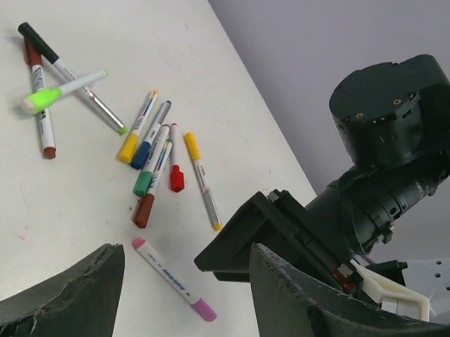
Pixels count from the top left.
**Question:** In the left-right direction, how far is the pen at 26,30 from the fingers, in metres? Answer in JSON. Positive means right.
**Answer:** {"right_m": -0.154}

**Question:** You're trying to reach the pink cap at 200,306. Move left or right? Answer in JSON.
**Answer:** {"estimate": "right"}

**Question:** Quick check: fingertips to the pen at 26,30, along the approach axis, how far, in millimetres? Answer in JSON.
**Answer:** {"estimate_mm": 252}

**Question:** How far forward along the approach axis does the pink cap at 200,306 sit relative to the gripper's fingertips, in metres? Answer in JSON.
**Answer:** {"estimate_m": 0.069}

